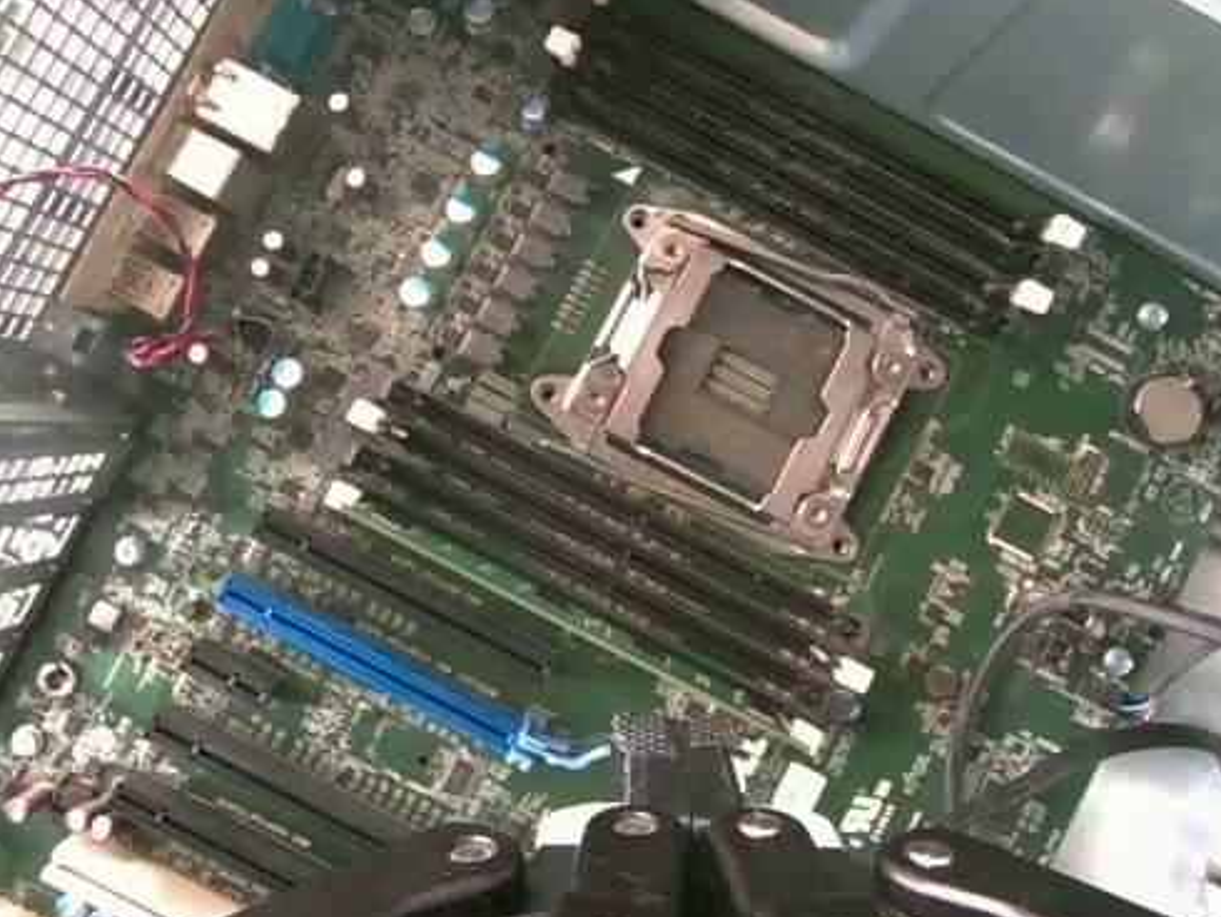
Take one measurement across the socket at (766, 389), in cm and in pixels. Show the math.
Actual size: about 8.3 cm
Edge pixels: (608, 315), (874, 440)
Size in the image = sqrt((874 - 608)^2 + (440 - 315)^2) = 294 px
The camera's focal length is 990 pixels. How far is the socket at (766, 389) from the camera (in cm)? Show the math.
Distance from the camera = focal length * actual size / size in the image = 990 * 8.3 / 294 = 27.9 cm
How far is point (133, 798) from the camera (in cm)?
26.1
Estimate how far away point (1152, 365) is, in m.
0.287
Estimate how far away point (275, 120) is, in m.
0.250
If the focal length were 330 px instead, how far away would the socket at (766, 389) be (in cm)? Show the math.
Distance from the camera = focal length * actual size / size in the image = 330 * 8.3 / 294 = 9.3 cm
